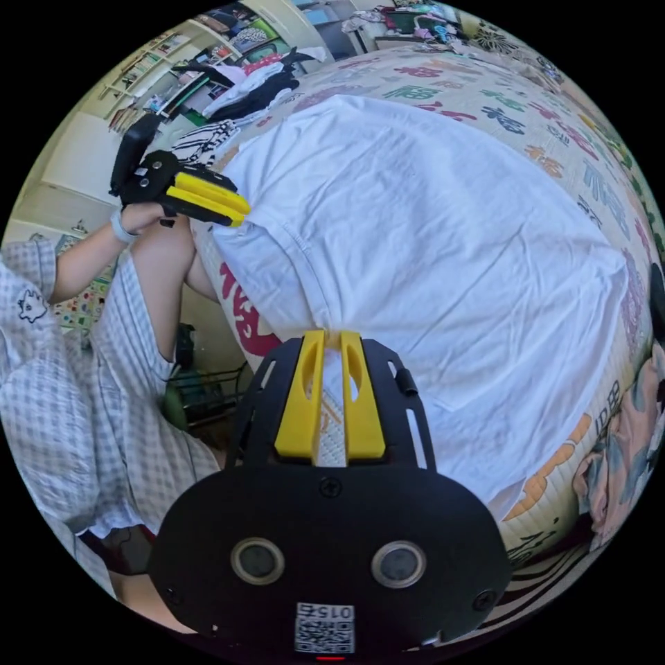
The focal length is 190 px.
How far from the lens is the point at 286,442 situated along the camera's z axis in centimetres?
6.2

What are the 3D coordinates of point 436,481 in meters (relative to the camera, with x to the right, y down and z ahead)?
(0.030, 0.042, 0.044)

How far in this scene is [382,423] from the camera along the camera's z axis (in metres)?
0.07

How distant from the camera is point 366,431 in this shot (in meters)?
0.07

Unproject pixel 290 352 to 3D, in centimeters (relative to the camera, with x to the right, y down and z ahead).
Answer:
(-2.3, 0.8, 10.1)

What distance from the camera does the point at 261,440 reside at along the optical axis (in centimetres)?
6.1

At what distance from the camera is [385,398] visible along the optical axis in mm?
77

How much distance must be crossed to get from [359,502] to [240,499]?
3.3cm

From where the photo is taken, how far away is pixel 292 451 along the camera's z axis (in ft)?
0.19

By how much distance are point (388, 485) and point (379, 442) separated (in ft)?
0.06

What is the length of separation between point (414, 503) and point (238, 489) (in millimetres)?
49

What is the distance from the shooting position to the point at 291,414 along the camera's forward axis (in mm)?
71

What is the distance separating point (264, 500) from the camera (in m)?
0.04

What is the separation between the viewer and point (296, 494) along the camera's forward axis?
1.67 inches

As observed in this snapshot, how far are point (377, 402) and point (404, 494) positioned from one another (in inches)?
1.51

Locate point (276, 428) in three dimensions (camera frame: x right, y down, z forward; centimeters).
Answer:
(-2.1, 3.3, 6.6)
